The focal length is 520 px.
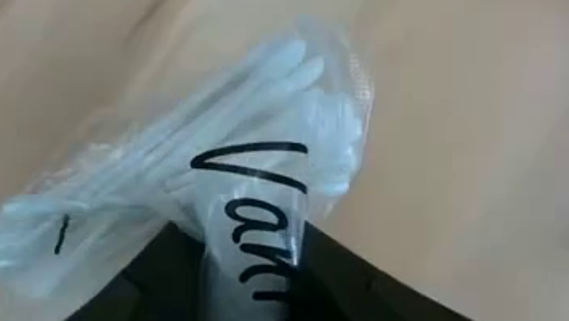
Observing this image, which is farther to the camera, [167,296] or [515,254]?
[515,254]

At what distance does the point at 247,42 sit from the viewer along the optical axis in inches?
5.64

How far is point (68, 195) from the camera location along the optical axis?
0.373ft

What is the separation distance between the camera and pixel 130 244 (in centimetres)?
11.0

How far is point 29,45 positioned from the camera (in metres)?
0.135

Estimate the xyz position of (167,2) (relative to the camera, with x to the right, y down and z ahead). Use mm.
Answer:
(-33, -44, 142)

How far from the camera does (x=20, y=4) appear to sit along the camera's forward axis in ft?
0.448

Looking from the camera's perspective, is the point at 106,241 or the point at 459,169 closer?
the point at 106,241

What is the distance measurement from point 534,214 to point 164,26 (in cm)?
10.9

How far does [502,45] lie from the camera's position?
0.500 ft

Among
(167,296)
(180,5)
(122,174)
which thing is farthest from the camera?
(180,5)

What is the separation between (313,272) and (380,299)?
0.011 meters

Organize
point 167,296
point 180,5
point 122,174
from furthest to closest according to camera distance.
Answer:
point 180,5
point 122,174
point 167,296

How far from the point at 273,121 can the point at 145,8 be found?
2.23 inches

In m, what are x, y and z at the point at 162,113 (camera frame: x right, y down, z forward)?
(-0.033, -0.013, 0.137)

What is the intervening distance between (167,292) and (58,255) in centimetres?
6.0

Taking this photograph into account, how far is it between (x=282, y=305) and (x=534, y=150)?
0.093 metres

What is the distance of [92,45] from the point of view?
5.42 inches

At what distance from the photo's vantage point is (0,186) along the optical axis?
129mm

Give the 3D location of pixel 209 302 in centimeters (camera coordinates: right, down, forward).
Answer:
(-1.3, 2.4, 8.7)

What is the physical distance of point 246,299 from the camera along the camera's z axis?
0.087 metres

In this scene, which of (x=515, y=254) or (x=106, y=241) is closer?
(x=106, y=241)

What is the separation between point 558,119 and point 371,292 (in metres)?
0.104
